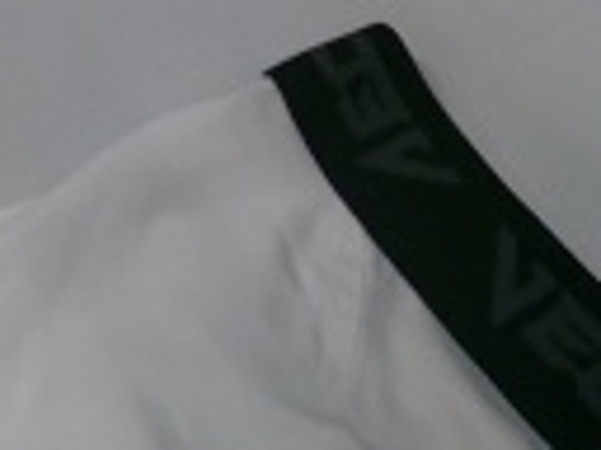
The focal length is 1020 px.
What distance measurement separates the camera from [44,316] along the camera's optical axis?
0.771 ft

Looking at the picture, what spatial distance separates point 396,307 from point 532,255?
0.112 feet

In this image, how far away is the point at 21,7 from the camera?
28.8 cm

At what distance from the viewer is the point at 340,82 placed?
0.256m

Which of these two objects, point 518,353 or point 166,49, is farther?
point 166,49

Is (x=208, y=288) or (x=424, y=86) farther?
(x=424, y=86)

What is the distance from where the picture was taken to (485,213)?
250mm

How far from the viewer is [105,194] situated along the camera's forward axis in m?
0.248

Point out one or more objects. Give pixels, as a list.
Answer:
- lettered band [589, 367]

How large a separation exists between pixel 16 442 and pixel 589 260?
0.136m

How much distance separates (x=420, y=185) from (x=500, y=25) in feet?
0.197

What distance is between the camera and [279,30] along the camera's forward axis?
283mm

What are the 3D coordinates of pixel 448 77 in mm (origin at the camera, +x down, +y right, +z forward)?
(-40, 38, 274)

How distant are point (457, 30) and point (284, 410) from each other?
118 millimetres

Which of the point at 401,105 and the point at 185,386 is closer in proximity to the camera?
the point at 185,386

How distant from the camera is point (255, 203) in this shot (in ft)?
0.816

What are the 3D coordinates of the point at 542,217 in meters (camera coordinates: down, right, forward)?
(-0.002, 0.056, 0.253)

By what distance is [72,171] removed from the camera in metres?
0.259
